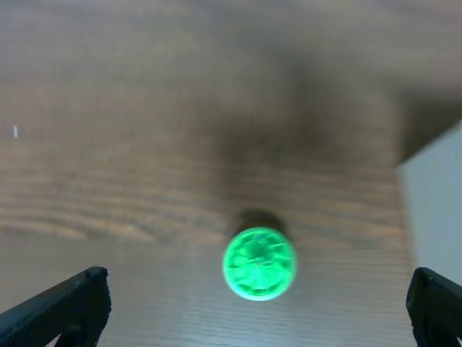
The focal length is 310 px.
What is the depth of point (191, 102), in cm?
29.1
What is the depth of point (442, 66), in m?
0.287
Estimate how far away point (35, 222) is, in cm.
27.0
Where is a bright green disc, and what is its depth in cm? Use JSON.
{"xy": [259, 261], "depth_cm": 22.6}
